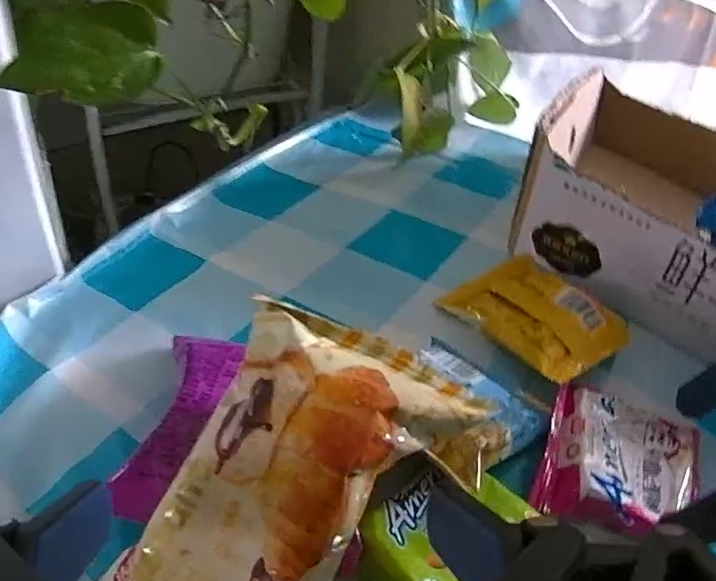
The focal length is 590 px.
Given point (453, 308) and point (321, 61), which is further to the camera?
point (321, 61)

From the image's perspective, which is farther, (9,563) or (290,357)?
(290,357)

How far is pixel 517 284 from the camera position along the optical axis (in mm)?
303

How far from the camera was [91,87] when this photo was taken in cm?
21.5

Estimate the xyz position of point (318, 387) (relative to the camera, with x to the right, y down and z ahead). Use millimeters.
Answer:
(-10, 26, 155)

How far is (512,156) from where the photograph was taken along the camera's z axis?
46.3cm

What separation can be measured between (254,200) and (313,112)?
0.929ft

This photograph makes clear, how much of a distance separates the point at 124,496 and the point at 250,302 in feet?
0.448

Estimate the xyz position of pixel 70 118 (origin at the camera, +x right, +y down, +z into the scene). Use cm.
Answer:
(-27.0, -17.3, 50.8)

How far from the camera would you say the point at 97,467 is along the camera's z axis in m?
0.219

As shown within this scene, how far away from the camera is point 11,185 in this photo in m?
0.261

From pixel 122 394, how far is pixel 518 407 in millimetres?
175

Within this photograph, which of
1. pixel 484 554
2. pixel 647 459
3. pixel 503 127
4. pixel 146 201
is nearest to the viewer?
pixel 484 554

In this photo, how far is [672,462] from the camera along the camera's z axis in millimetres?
229

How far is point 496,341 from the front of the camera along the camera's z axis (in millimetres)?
280

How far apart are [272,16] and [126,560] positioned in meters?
0.560

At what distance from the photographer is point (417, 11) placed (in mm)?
443
